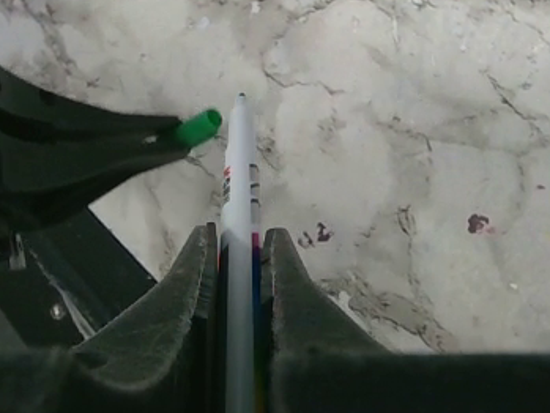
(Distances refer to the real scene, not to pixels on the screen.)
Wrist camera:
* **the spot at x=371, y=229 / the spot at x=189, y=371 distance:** 22.2 cm
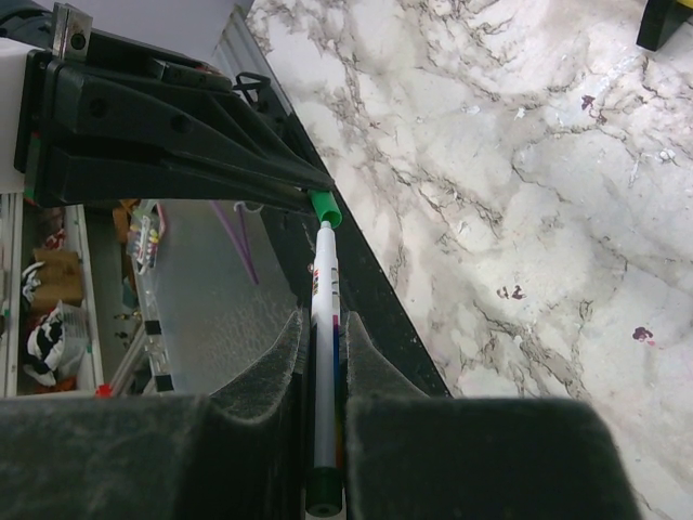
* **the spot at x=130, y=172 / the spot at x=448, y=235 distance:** 24.4 cm
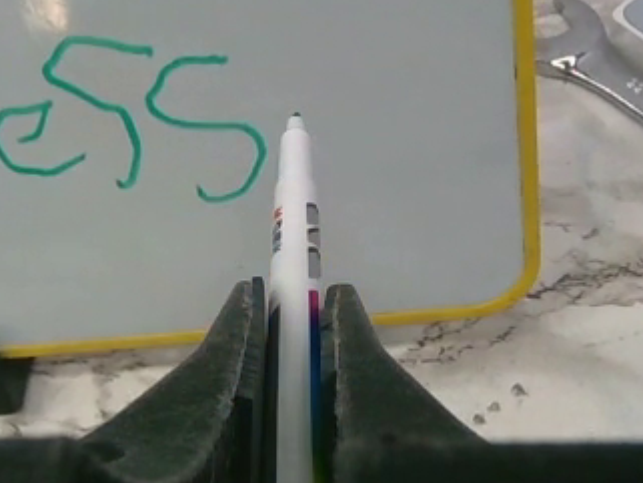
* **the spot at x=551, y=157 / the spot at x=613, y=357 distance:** 9.3 cm
